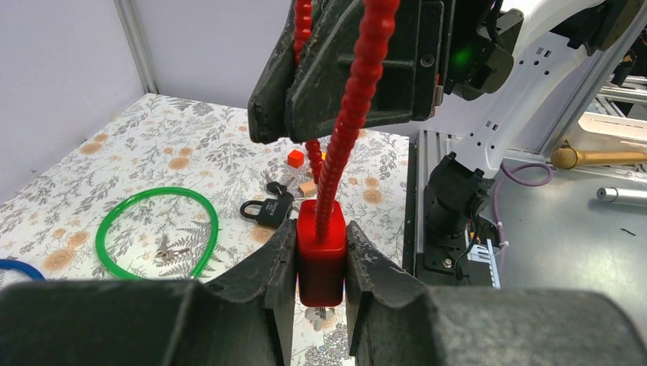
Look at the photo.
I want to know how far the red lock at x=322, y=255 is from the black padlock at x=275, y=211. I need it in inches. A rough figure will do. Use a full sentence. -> As the crow flies, the red lock at x=322, y=255 to the black padlock at x=275, y=211 is 18 inches.
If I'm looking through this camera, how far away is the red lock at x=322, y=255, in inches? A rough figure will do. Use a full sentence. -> In camera coordinates, the red lock at x=322, y=255 has a depth of 4 inches.
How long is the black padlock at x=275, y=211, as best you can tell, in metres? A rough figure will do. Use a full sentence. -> The object referred to as the black padlock at x=275, y=211 is roughly 0.08 metres long.
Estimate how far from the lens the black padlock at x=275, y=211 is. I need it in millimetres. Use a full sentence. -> Measured from the camera, the black padlock at x=275, y=211 is 565 millimetres away.
